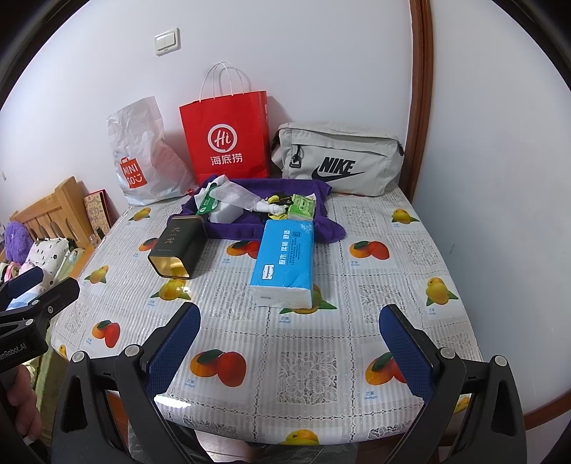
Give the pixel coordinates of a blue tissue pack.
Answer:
(286, 262)

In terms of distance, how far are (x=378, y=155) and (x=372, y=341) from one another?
0.467 meters

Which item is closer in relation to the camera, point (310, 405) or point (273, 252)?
point (310, 405)

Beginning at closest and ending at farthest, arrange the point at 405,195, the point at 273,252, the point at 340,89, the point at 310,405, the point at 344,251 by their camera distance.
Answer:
the point at 310,405
the point at 273,252
the point at 344,251
the point at 340,89
the point at 405,195

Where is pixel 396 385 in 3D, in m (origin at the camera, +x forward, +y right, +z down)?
(0.227, 0.144, 0.193)

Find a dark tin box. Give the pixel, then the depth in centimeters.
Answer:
(178,246), 35.8 centimeters

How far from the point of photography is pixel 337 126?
1.788 feet

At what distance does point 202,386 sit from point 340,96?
78.1 cm

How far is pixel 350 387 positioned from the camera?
0.234 meters

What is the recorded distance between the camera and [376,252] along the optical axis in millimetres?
417

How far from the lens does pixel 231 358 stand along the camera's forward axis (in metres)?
0.272

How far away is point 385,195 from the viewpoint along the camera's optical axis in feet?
1.927

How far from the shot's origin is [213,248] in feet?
1.451

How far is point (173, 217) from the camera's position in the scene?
42.6 centimetres

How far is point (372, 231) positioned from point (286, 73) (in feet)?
1.706

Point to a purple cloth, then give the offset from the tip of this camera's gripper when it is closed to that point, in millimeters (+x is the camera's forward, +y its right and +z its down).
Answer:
[250,228], offset (309, -82, -64)

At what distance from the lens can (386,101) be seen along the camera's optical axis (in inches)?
22.15

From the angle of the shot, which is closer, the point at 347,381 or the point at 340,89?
the point at 347,381

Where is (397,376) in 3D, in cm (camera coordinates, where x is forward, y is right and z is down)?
(23.6, 14.8, 18.4)

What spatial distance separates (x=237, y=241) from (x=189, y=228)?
0.354ft
